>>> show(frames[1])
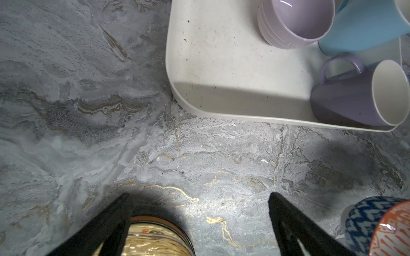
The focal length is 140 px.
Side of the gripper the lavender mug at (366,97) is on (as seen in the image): right
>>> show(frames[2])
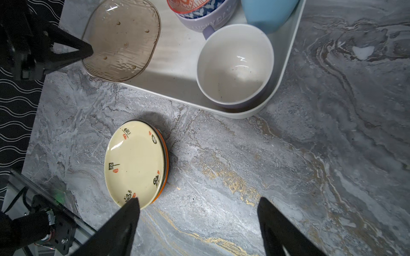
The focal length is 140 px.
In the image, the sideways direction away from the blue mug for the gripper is left.
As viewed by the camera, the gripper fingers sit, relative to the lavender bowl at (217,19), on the left.
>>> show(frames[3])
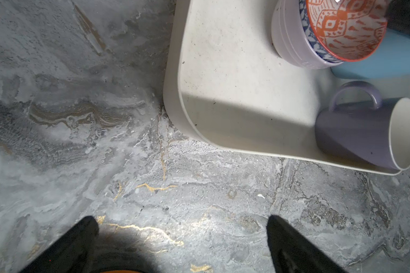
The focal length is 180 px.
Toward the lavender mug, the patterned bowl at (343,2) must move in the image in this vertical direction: down.
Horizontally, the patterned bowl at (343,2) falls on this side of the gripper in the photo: right
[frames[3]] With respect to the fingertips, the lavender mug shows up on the right side of the frame.
